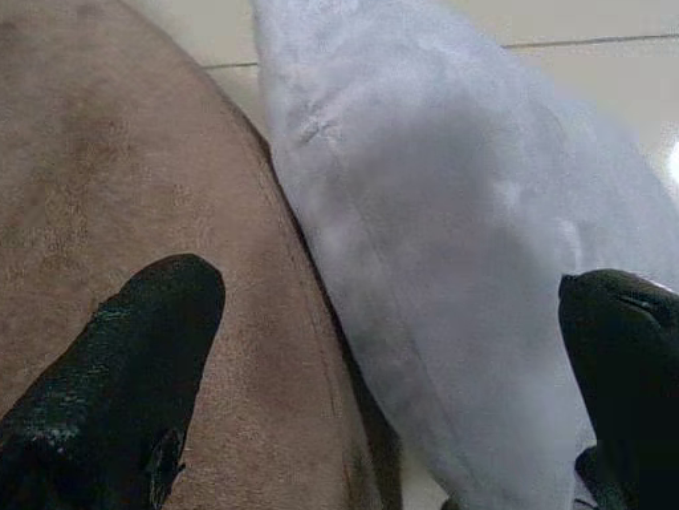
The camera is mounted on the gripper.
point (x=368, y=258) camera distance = 18.2 centimetres.
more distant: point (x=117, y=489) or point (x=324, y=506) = Point (x=324, y=506).
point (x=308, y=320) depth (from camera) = 20.4 centimetres.
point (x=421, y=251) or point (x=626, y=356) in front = Point (x=626, y=356).
